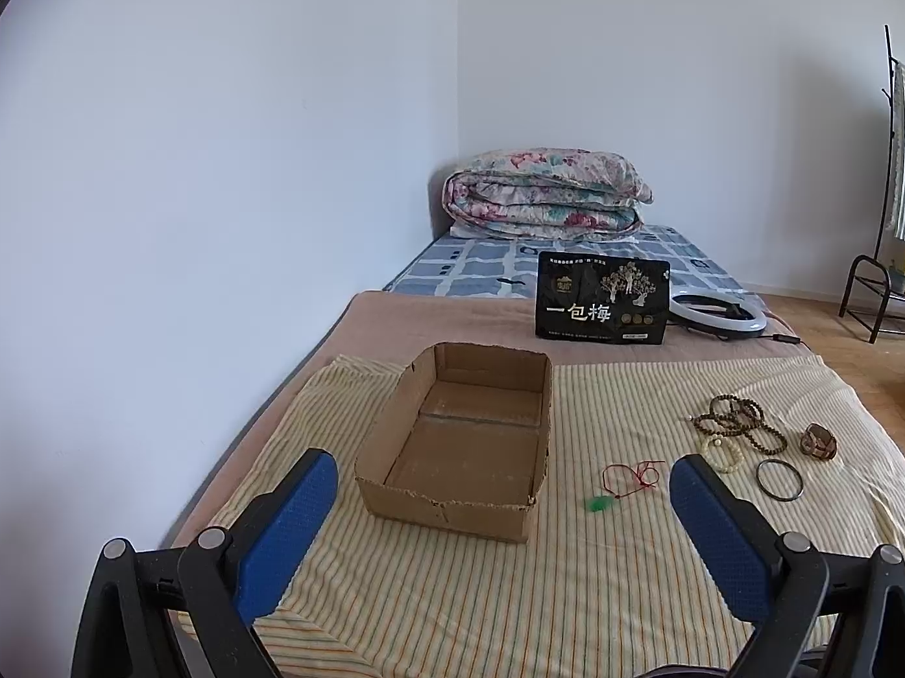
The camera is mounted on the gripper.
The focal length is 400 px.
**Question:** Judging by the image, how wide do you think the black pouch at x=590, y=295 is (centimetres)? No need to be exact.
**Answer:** Approx. 15 cm.

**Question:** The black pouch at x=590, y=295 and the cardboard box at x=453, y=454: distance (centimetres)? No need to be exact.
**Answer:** Approx. 37 cm.

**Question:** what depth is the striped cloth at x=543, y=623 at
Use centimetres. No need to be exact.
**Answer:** Approx. 26 cm.

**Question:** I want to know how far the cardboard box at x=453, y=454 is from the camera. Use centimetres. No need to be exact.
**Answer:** Approx. 44 cm.

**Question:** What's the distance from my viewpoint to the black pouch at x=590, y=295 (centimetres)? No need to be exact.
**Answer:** Approx. 67 cm.

